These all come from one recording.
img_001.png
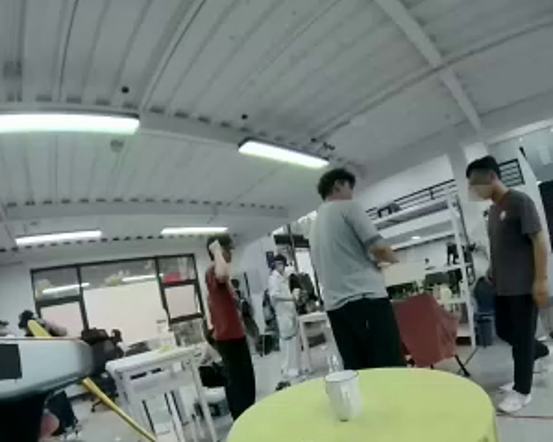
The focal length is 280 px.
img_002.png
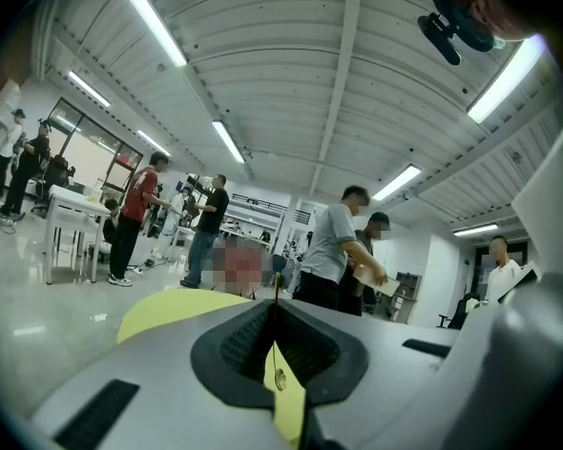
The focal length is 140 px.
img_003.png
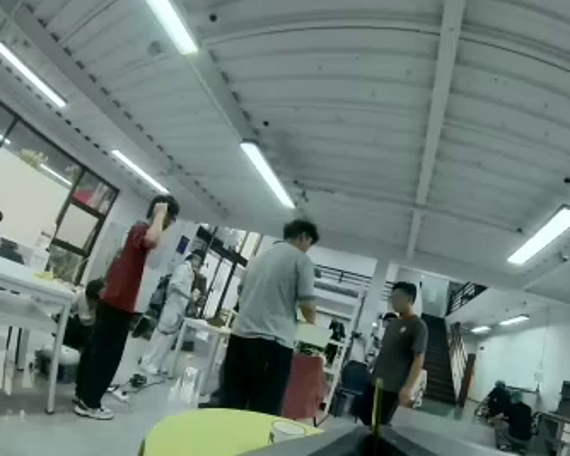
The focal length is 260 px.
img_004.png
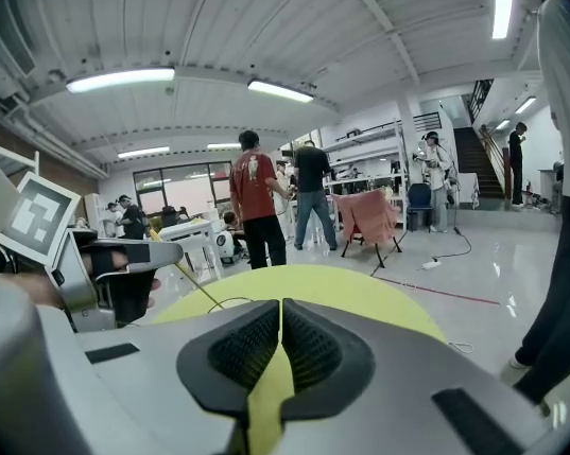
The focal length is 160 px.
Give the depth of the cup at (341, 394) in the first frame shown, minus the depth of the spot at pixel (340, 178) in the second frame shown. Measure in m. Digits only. -3.02
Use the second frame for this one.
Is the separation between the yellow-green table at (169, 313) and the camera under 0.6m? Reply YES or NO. YES
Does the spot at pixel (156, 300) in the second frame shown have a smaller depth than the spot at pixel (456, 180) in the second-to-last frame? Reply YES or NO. YES
